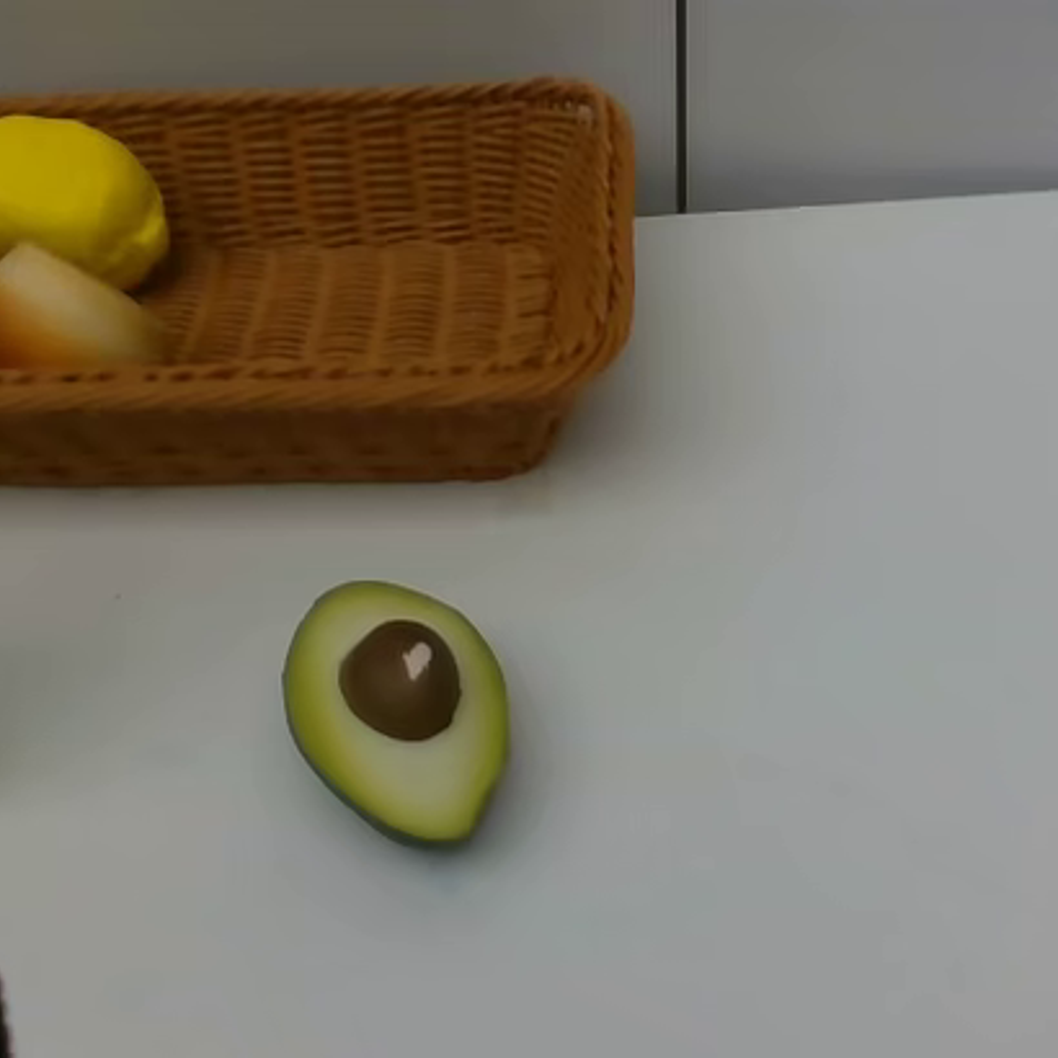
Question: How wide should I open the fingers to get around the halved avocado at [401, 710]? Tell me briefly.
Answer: It's about 7.2 centimetres across.

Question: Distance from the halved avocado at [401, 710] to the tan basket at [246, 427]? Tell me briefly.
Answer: I'd say 14.5 centimetres.

